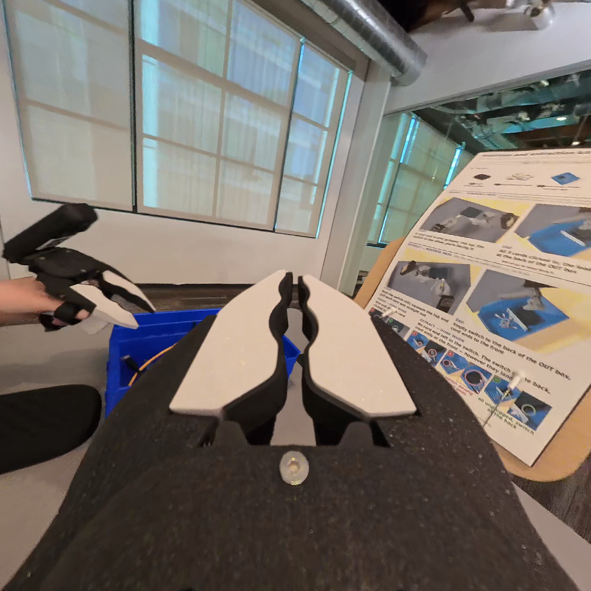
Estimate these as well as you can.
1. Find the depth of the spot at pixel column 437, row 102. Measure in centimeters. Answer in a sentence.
From the viewpoint of this photo, the spot at pixel column 437, row 102 is 260.1 cm away.
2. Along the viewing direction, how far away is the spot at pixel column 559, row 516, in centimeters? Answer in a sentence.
The depth of the spot at pixel column 559, row 516 is 112.3 cm.
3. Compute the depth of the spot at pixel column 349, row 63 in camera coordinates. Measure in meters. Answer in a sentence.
Looking through the camera, the spot at pixel column 349, row 63 is about 2.986 m away.
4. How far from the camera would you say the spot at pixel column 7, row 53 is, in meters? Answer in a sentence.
The z-distance from the camera to the spot at pixel column 7, row 53 is 1.697 m.
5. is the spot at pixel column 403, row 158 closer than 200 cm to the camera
No.
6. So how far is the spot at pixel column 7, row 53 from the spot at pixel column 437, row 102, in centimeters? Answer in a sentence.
The distance from the spot at pixel column 7, row 53 to the spot at pixel column 437, row 102 is 359.6 cm.
